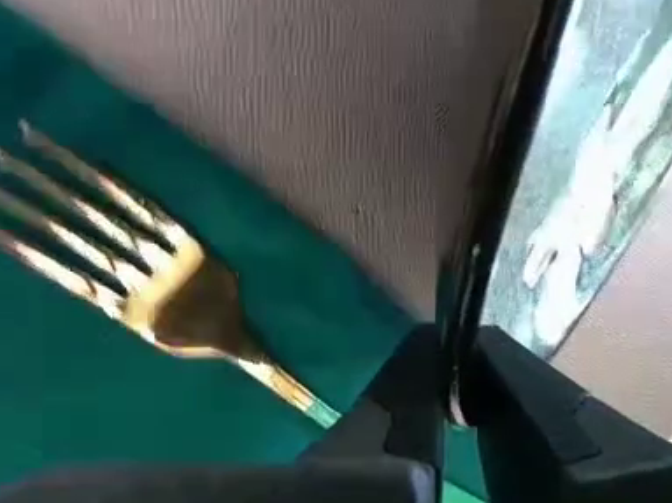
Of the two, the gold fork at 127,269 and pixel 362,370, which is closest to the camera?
gold fork at 127,269
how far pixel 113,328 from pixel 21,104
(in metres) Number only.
0.052
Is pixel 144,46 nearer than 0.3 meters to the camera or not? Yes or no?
Yes
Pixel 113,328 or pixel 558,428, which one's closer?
pixel 558,428
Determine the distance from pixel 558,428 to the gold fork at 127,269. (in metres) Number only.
0.108
